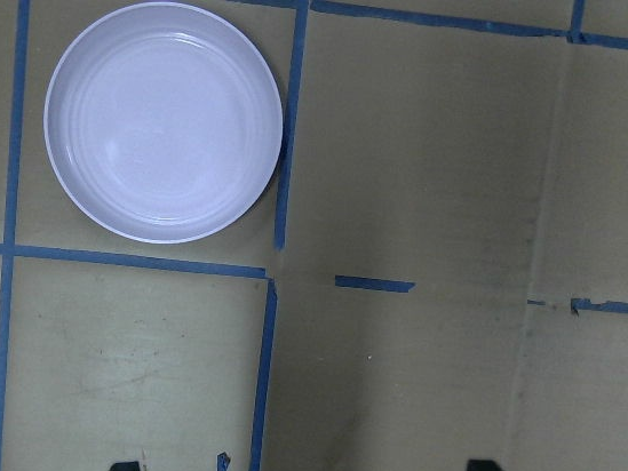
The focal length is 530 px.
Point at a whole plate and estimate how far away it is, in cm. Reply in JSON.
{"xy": [164, 111], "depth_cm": 46.4}
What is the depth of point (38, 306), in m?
0.479
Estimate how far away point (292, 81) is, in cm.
46.7
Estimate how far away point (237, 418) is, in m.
0.494
